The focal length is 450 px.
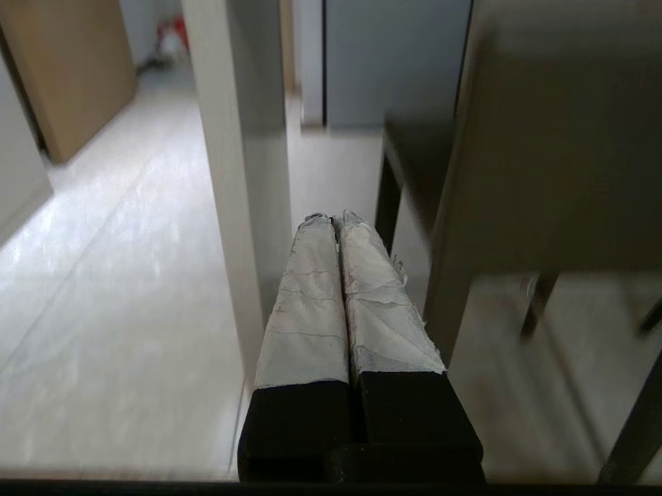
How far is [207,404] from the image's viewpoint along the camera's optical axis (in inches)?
39.19

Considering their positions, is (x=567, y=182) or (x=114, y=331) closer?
(x=567, y=182)

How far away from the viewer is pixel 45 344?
1124mm

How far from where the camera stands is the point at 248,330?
25.88 inches

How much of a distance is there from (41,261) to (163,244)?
0.405 m

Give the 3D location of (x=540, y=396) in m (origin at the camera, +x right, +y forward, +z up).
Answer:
(0.475, 1.050, -0.339)

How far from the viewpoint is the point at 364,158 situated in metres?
2.077

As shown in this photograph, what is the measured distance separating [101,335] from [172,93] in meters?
2.211

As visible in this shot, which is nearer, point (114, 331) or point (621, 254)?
point (621, 254)

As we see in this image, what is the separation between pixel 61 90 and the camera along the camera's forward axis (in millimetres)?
2014

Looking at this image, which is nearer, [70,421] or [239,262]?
[239,262]

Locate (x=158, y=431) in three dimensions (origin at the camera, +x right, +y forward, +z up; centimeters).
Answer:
(-37.6, 93.6, -39.9)

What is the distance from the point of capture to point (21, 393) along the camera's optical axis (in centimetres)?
99.7

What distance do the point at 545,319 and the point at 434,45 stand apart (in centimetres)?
141.3

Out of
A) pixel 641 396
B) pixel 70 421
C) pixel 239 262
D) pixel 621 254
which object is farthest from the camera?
pixel 70 421

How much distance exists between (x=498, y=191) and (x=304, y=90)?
1939mm

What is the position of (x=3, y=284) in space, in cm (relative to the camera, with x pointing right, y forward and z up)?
(-103.0, 131.6, -11.6)

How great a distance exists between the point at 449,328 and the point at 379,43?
6.048 feet

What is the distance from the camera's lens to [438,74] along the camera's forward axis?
7.135 ft

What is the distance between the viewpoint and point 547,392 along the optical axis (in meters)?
1.058

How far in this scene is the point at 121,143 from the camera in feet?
7.312

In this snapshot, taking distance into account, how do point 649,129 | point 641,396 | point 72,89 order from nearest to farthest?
point 649,129 < point 641,396 < point 72,89

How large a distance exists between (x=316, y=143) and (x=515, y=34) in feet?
6.180
